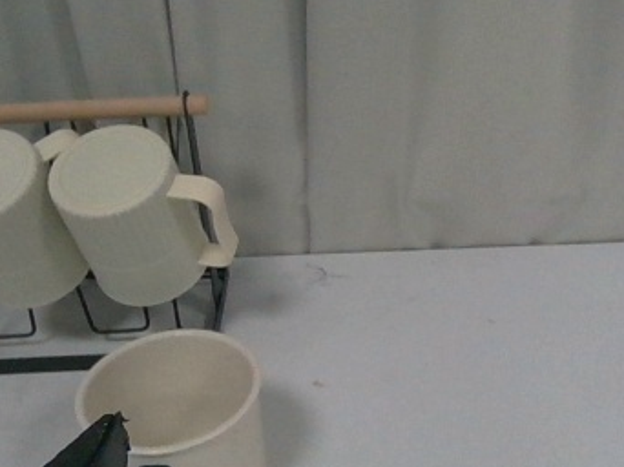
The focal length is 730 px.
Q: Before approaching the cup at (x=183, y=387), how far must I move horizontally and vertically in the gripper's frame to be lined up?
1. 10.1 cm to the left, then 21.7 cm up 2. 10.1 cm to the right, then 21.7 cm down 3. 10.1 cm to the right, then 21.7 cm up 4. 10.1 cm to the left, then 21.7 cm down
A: 4
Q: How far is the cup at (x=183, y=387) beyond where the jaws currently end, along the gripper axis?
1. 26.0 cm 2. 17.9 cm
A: 1
